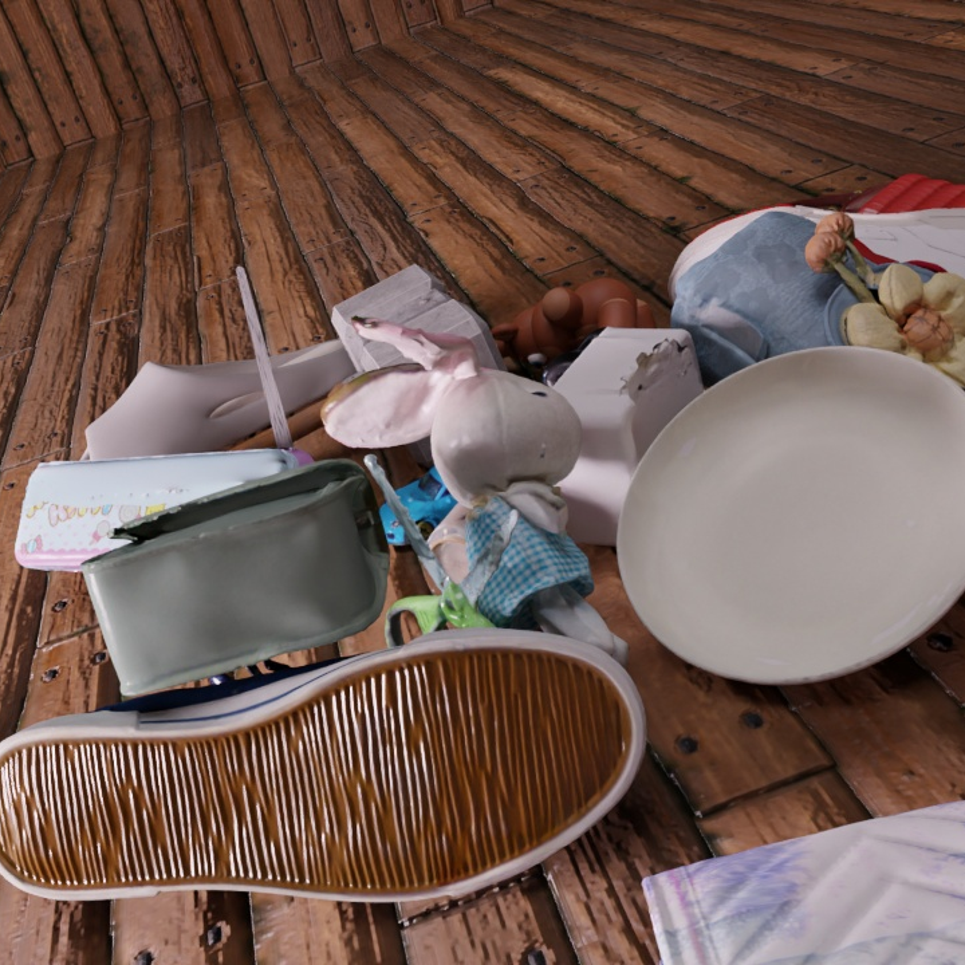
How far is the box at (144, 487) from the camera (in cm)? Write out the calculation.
Opposite edges: (29, 480), (311, 461)
True size ≈ 18.1 cm
Size in the image = √((311 − 29)² + (480 − 461)²) = 283 px
Focal length ≈ 1230 px
Depth = focal length × true size ÷ size in the image = 1230 × 18.1 ÷ 283 = 78.7 cm
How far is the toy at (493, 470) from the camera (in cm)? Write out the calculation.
Opposite edges: (355, 316), (624, 663)
True size ≈ 21.6 cm
Size in the image = √((624 − 355)² + (663 − 316)²) = 439 px
Depth = focal length × true size ÷ size in the image = 1230 × 21.6 ÷ 439 = 60.5 cm
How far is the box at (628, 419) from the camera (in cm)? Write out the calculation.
Opposite edges: (686, 331), (568, 534)
True size ≈ 13.1 cm
Size in the image = √((686 − 568)² + (534 − 331)²) = 235 px
Depth = focal length × true size ÷ size in the image = 1230 × 13.1 ÷ 235 = 68.6 cm
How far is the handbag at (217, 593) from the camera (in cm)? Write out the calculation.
Opposite edges: (98, 622), (385, 536)
True size ≈ 13.5 cm
Size in the image = √((385 − 98)² + (622 − 536)²) = 300 px
Depth = focal length × true size ÷ size in the image = 1230 × 13.5 ÷ 300 = 55.4 cm
